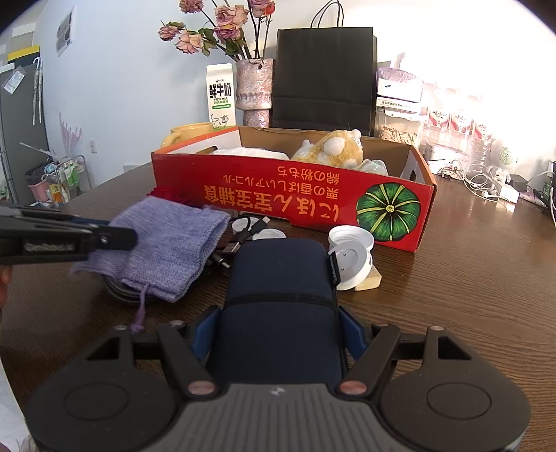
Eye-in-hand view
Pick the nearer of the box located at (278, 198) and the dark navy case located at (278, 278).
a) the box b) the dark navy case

b

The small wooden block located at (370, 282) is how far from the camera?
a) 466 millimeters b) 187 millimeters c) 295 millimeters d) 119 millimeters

b

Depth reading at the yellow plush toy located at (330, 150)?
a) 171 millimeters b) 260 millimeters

b

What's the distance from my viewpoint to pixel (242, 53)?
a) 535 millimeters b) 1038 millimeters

a

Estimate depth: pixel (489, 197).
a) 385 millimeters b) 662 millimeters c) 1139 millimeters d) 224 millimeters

a

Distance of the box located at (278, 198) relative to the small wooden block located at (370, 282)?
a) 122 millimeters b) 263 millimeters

a

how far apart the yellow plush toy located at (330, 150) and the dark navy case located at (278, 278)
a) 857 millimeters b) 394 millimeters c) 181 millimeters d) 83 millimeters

c

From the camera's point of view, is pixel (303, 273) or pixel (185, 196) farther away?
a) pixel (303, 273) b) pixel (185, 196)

b

